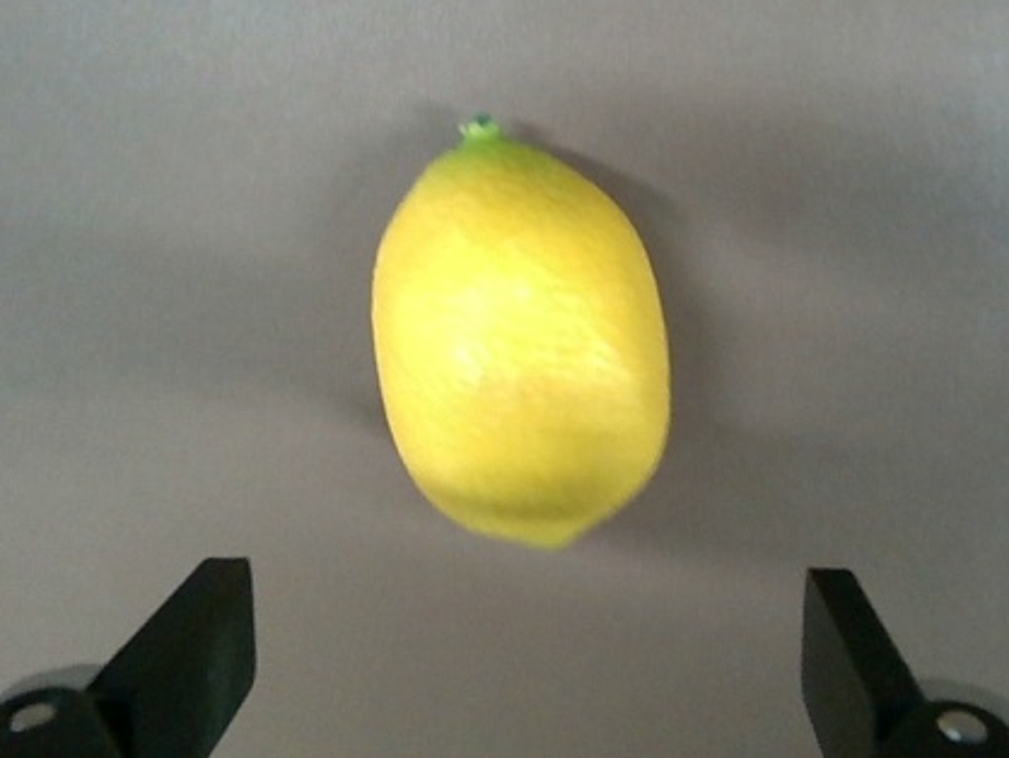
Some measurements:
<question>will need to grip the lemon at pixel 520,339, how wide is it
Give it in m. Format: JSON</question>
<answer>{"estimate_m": 0.059}</answer>
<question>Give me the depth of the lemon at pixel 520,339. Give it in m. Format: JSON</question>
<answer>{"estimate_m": 0.176}</answer>
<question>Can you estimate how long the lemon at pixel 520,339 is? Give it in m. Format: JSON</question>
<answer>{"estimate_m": 0.085}</answer>
